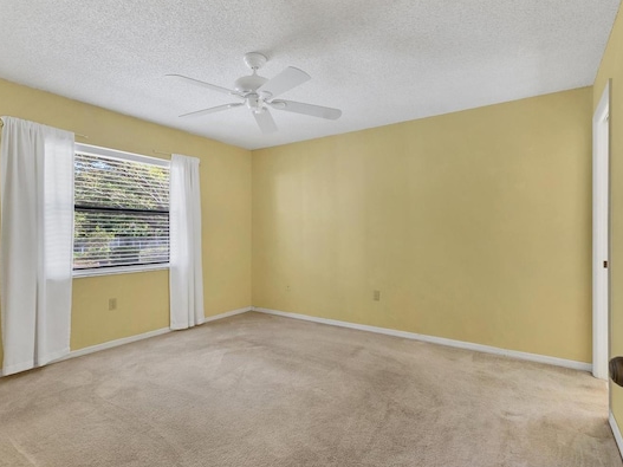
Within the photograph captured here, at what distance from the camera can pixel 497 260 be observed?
11.5 feet

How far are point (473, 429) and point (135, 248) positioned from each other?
381 centimetres

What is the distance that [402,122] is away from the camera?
4083 mm

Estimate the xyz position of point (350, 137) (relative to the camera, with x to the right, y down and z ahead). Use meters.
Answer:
(0.51, -1.27, 4.50)

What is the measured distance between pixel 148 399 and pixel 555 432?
2784 mm

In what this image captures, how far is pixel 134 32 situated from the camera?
7.38ft

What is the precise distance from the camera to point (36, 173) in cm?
315

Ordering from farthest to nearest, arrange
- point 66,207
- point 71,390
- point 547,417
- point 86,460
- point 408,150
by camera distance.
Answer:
point 408,150, point 66,207, point 71,390, point 547,417, point 86,460

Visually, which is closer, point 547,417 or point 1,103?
point 547,417

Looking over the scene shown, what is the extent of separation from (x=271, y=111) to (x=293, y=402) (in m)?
2.87

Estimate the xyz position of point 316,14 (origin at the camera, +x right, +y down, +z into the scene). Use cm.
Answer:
(3, -134, 208)

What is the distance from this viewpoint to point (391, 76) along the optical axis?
9.46ft

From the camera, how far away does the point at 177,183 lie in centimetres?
437

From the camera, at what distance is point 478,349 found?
358 centimetres

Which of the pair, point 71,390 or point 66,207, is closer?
point 71,390

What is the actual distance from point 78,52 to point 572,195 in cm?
427

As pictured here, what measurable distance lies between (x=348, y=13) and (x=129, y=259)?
346 cm

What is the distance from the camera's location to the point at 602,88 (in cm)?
258

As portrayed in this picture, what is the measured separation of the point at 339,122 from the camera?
13.5 feet

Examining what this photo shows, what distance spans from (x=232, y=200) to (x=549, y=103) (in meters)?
4.06

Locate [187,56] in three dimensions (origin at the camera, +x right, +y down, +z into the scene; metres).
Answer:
(-0.93, -1.32, 2.55)

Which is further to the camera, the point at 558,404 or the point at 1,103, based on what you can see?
the point at 1,103

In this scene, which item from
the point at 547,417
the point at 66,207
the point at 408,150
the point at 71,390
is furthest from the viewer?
the point at 408,150
